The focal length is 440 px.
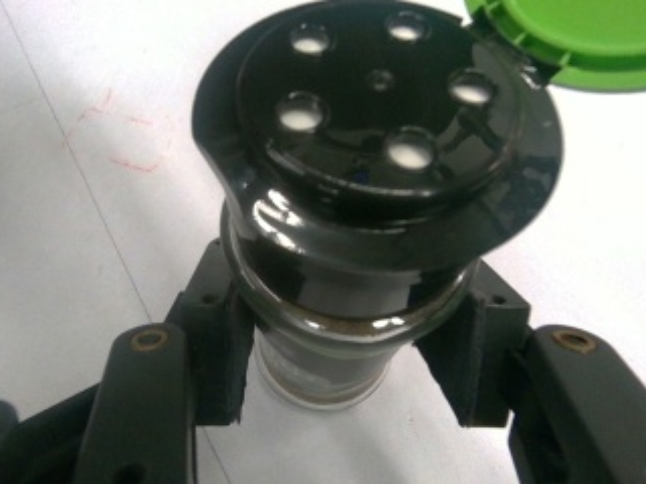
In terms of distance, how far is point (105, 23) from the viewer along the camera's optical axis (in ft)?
0.685

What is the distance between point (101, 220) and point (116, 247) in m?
0.013

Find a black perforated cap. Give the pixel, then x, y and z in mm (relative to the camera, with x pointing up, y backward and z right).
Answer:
(380, 111), at (12, -40, 5)

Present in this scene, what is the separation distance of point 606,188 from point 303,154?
0.179 metres

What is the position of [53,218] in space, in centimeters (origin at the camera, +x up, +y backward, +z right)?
(0.9, -15.6, -10.0)

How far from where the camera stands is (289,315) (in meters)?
0.055

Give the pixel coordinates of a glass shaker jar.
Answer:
(319, 380)

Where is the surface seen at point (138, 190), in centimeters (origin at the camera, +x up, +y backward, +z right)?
(2.0, -16.4, -7.1)

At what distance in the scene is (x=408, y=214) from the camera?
0.124 feet

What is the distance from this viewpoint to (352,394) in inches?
4.11

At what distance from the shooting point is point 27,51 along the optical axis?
196 millimetres

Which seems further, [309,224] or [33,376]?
[33,376]

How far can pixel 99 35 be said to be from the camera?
204mm

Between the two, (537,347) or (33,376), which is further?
(33,376)

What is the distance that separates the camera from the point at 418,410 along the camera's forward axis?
0.437ft

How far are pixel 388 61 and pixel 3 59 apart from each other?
0.742 ft

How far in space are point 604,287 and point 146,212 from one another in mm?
165

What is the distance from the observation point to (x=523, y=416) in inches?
2.63

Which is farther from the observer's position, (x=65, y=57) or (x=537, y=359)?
(x=65, y=57)
